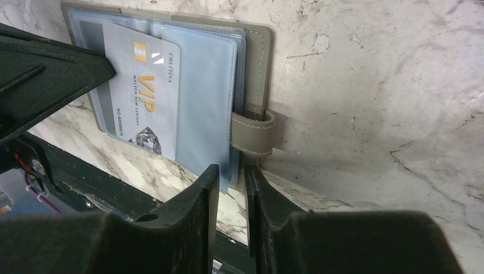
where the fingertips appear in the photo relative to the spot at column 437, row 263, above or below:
above
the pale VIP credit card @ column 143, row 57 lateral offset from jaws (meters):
0.05 to the left
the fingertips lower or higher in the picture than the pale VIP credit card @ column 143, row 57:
lower
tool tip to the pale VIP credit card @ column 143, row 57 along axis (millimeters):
52
